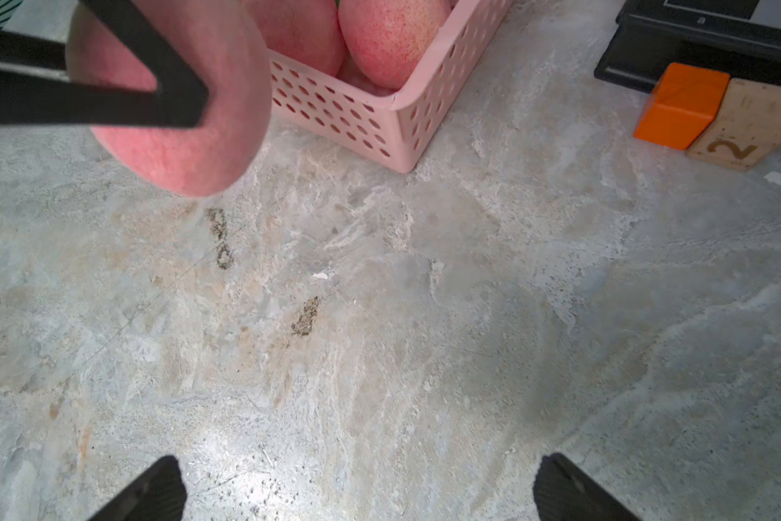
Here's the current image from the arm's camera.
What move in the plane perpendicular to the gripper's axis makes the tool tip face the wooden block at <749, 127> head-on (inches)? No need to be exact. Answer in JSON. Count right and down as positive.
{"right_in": 8, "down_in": -3}
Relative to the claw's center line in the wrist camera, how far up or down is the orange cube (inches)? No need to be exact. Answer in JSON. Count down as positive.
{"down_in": -3}
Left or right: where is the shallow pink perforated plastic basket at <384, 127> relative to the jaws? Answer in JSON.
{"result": "right"}
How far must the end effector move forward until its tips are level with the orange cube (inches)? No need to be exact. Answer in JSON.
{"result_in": 6}
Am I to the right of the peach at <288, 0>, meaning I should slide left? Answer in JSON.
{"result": true}
